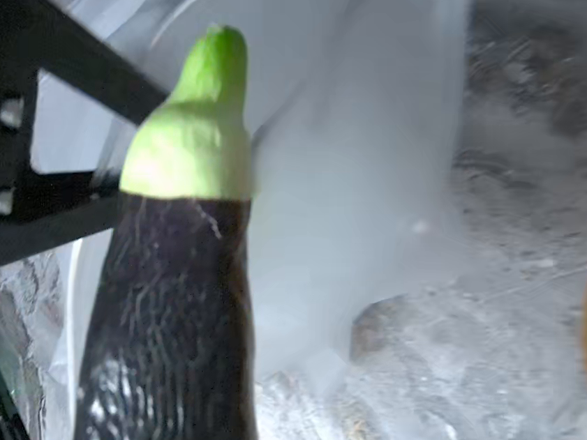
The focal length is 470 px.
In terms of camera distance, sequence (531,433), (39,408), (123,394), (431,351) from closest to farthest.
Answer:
1. (123,394)
2. (531,433)
3. (431,351)
4. (39,408)

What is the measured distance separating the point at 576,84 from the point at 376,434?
16.8 centimetres

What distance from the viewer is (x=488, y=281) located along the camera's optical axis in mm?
235

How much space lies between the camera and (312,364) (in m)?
0.255

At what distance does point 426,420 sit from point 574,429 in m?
0.052

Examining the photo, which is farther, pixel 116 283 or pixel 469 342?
pixel 469 342

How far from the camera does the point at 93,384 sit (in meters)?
0.067

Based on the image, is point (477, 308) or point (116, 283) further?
point (477, 308)

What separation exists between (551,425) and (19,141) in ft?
0.727

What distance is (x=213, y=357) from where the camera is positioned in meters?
0.070

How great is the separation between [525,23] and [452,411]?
0.550 feet

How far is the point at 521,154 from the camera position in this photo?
24.2 centimetres

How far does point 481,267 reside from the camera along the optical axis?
0.237 meters

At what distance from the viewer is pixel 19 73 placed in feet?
0.350

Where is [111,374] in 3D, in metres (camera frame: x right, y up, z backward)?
(-0.028, -0.022, -0.067)

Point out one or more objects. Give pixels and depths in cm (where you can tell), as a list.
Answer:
- dark purple eggplant [172, 328]: 7.0 cm
- clear zip-top bag [360, 110]

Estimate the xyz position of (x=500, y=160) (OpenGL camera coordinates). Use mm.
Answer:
(88, 23, -245)

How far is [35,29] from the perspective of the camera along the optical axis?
106mm
